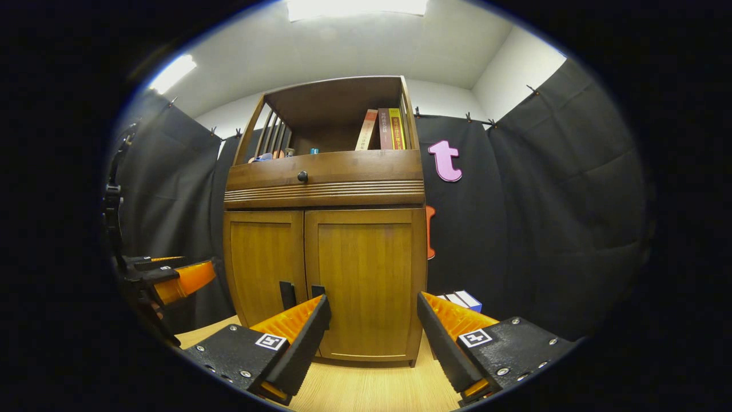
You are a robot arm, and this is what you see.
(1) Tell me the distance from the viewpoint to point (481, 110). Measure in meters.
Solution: Roughly 1.50 m from the viewpoint.
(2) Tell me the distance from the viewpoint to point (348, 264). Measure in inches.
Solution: It's roughly 16 in from the lens.
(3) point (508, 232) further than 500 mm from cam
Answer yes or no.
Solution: Yes.
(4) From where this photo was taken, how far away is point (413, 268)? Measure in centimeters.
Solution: 39 cm, roughly.
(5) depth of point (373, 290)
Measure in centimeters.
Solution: Close to 39 cm.
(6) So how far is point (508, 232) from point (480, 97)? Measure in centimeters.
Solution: It's about 189 cm.
